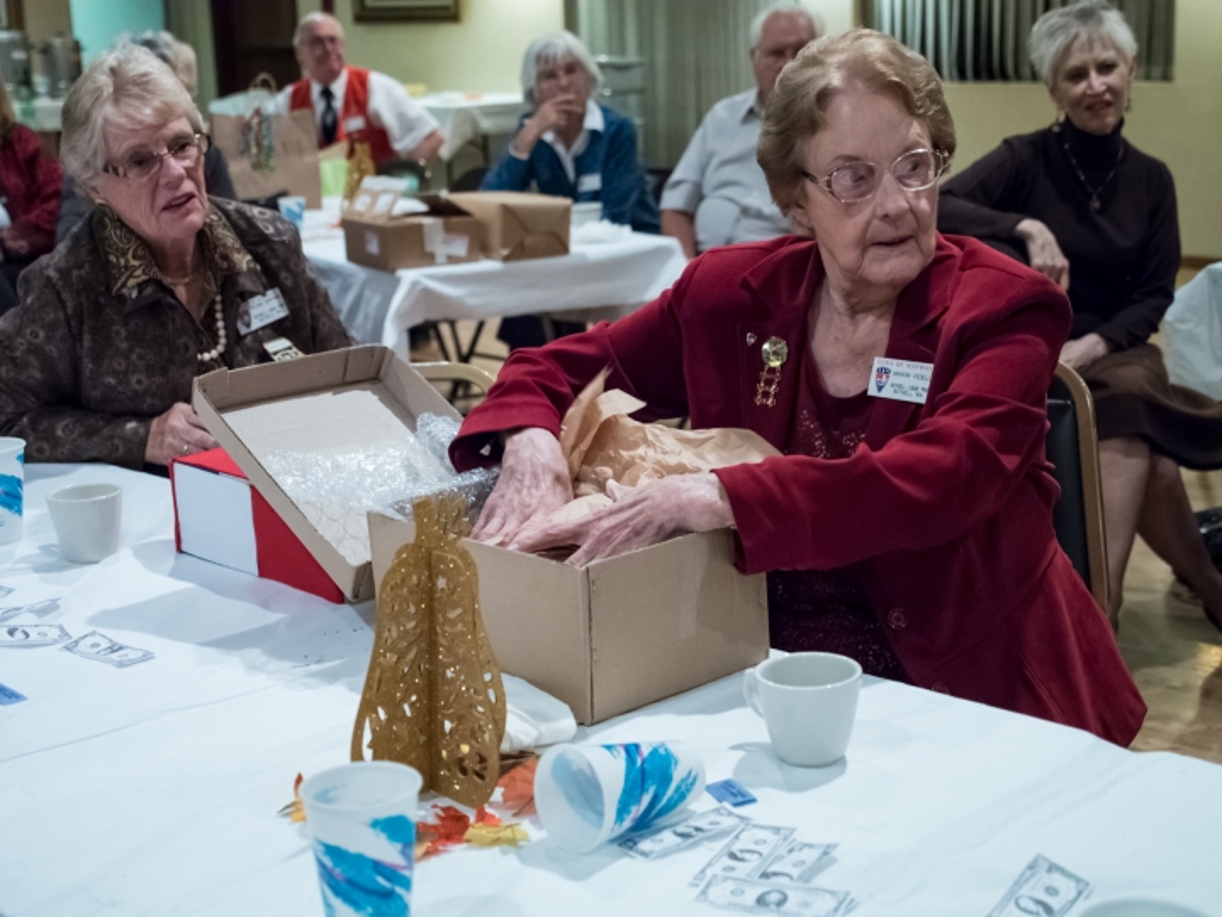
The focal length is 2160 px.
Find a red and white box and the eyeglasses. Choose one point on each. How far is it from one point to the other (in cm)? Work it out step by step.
Red and white box: pixel (240, 525), depth ≈ 193.7 cm
Eyeglasses: pixel (871, 175), depth ≈ 189.4 cm
Gap across the image ≈ 64.0 cm
Depth gap = 193.7 − 189.4 = 4.3 cm
Straight-line distance = √(gap across the image² + depth gap²) = √(64.0² + 4.3²) = 64.1 cm
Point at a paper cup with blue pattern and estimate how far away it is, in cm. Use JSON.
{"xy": [613, 790], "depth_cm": 138.9}
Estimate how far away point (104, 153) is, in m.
2.455
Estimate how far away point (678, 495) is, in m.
1.650
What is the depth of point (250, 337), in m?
2.495
